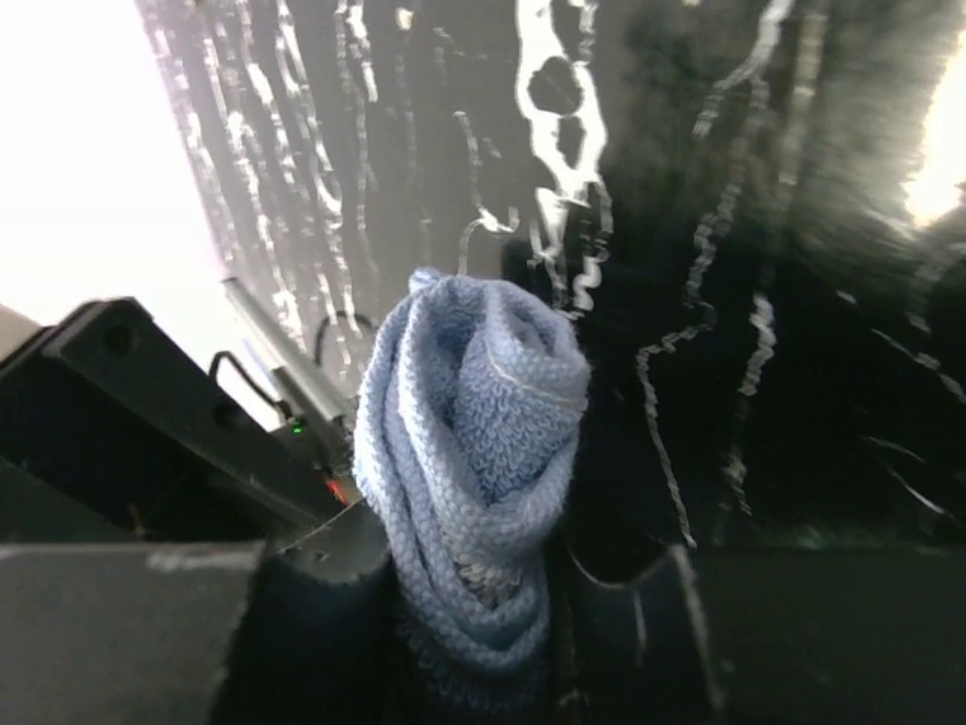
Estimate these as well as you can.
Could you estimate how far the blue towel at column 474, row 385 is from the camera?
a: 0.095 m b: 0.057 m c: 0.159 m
a: 0.095 m

